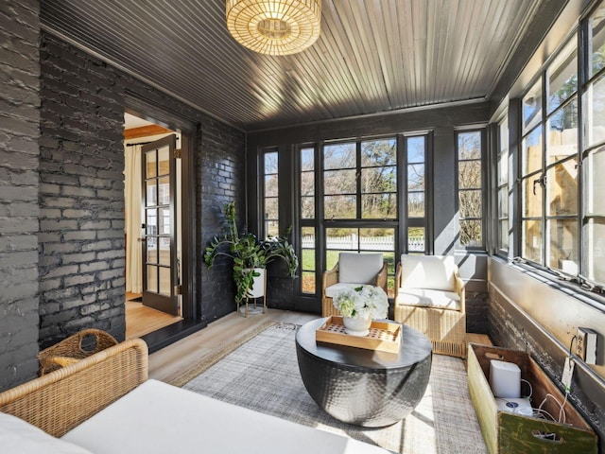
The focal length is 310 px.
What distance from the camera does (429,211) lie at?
370cm

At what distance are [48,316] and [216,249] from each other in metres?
1.87

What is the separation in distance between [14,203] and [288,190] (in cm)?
301

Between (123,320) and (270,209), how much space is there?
2.37 m

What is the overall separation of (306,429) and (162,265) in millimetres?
3424

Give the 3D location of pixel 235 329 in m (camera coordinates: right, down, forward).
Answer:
(-0.77, 1.18, 3.54)

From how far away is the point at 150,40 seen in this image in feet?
7.53

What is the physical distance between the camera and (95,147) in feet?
8.22

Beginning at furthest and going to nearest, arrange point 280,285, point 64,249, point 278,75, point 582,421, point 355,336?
1. point 280,285
2. point 278,75
3. point 64,249
4. point 355,336
5. point 582,421

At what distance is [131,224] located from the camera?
4996 mm

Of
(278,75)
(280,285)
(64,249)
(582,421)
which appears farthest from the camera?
(280,285)

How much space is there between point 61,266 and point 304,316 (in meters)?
2.72

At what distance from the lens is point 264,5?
1494 mm

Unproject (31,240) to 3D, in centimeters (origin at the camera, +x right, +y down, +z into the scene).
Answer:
(-154, 8, 175)

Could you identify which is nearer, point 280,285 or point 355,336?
point 355,336

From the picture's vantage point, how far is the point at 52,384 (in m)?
1.18

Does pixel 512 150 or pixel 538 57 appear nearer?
pixel 538 57

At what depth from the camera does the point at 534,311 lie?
6.57 ft

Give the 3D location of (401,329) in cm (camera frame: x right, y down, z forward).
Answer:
(69, 72, 215)

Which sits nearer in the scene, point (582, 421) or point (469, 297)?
point (582, 421)

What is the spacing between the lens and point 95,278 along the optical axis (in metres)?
2.54

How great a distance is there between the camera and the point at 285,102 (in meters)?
3.56

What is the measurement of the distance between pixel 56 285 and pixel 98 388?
136 centimetres
